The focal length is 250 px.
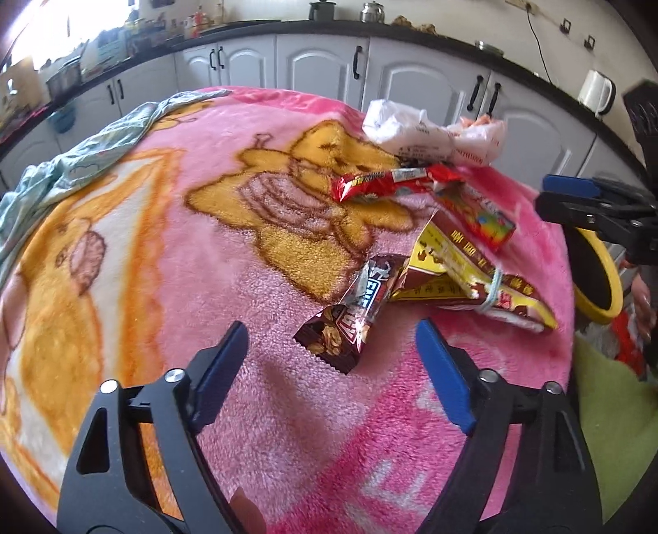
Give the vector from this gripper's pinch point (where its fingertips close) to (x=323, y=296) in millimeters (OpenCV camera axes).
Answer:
(-3, -14, 14)

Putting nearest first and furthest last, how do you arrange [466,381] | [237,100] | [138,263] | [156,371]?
[466,381] → [156,371] → [138,263] → [237,100]

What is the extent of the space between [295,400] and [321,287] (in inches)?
2.63

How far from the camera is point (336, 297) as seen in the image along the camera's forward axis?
14.5cm

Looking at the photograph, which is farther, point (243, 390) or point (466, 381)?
point (243, 390)

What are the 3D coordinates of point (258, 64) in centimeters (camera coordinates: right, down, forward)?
(-30.4, -85.6, 82.2)

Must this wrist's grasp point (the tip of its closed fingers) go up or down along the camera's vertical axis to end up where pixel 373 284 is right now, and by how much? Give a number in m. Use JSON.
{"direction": "up", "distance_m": 0.022}

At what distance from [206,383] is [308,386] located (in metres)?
0.057

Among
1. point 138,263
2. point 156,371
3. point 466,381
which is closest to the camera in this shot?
point 466,381

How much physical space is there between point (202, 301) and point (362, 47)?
0.890m

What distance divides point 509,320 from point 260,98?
0.470 m

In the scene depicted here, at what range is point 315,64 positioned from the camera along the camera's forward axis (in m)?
0.730

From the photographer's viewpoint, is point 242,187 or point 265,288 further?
point 242,187

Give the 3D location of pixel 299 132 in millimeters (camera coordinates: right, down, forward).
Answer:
(-36, -158, 280)

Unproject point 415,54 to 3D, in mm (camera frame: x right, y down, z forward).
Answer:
(267, -635, 546)

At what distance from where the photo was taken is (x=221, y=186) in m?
0.205

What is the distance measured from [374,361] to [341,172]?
170mm

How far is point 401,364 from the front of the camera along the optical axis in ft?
0.399

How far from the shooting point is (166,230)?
16.9 cm

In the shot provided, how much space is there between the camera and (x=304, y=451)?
9.2cm

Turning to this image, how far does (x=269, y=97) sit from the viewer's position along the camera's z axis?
372 mm

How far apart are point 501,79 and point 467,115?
0.177m

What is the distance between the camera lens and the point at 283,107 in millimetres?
345

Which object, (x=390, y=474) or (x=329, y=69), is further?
(x=329, y=69)

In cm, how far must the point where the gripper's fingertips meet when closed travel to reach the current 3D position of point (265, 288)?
4.4

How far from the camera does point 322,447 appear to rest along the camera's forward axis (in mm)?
94

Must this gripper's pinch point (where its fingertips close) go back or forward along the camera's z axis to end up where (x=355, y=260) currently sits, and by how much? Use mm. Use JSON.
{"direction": "forward", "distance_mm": 33}
